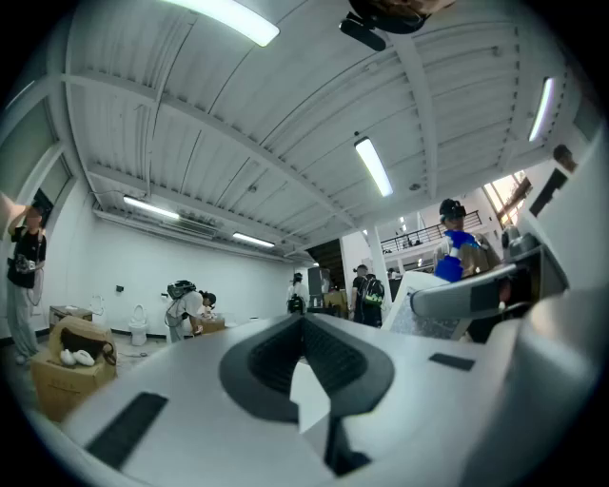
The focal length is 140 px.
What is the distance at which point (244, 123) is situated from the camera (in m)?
1.251

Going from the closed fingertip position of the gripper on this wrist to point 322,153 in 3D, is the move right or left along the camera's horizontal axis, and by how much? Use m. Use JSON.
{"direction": "right", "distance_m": 0.234}

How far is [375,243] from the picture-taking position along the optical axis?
3012 mm

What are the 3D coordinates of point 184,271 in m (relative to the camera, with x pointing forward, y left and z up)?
(2.922, 2.974, -0.717)

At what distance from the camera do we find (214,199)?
94.19 inches

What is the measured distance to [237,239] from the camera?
4.041 metres

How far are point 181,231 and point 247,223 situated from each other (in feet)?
5.478

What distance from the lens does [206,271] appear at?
3373mm

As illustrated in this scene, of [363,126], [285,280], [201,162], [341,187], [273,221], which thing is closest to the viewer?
[363,126]

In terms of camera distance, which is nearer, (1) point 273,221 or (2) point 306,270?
(1) point 273,221

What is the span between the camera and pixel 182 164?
1.559 m

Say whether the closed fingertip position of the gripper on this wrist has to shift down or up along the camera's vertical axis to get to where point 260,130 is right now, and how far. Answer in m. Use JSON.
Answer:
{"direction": "up", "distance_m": 1.351}

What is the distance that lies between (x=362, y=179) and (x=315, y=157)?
91.5 cm

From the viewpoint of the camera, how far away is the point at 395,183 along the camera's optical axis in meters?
2.254

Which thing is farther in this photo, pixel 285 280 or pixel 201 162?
pixel 285 280

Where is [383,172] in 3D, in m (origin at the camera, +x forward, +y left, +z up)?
(1.645, -1.042, 0.928)

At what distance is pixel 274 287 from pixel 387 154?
4840 mm

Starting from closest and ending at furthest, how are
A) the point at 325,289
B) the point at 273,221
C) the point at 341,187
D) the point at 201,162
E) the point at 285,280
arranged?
the point at 201,162 < the point at 341,187 < the point at 273,221 < the point at 325,289 < the point at 285,280

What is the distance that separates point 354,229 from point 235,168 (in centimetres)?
286.9

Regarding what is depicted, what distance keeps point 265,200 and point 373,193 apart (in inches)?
82.11

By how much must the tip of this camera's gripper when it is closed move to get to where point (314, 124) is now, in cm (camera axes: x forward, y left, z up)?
(123.3, -11.0, 139.2)

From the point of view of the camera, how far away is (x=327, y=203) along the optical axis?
251.5 cm

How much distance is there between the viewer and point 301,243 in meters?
4.286

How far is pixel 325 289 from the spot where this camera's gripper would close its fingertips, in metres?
4.215

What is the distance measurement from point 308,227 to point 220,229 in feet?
7.393

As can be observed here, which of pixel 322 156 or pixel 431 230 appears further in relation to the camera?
pixel 431 230

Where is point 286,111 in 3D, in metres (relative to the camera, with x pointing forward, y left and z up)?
(1.193, 0.180, 1.381)
